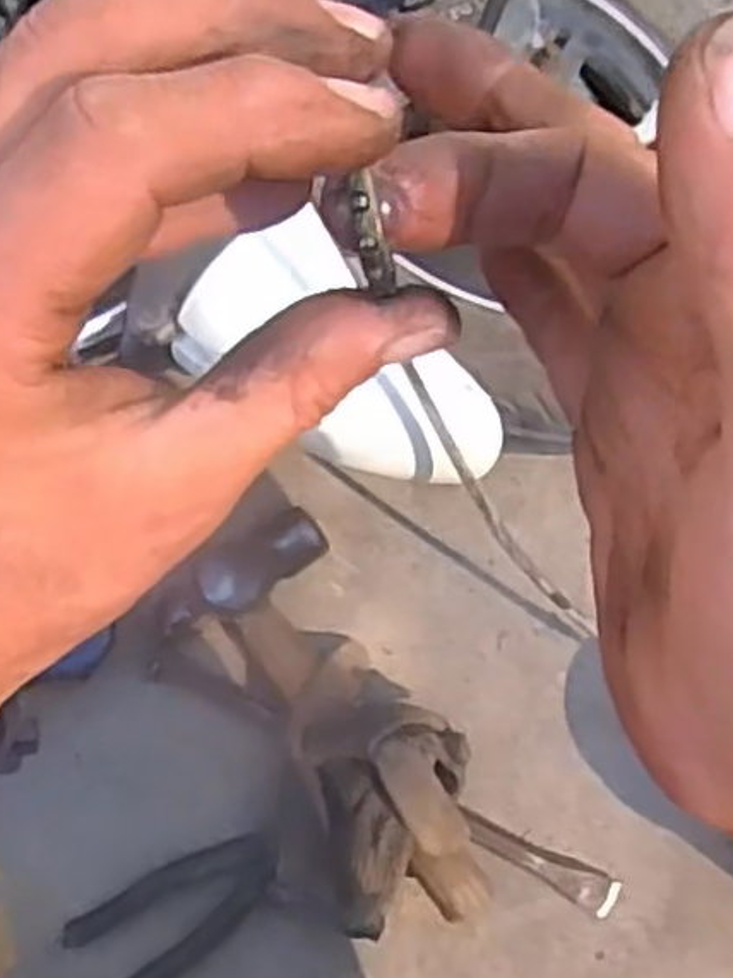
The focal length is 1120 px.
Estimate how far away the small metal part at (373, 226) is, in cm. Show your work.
Opposite edges: (353, 176), (387, 296)
Real size ≈ 2.1 cm
Size in pixels = √((387 - 353)² + (296 - 176)²) = 125 px
Distance from the camera = focal length · real size / size in pixels = 1120 · 2.1 / 125 = 18.8 cm
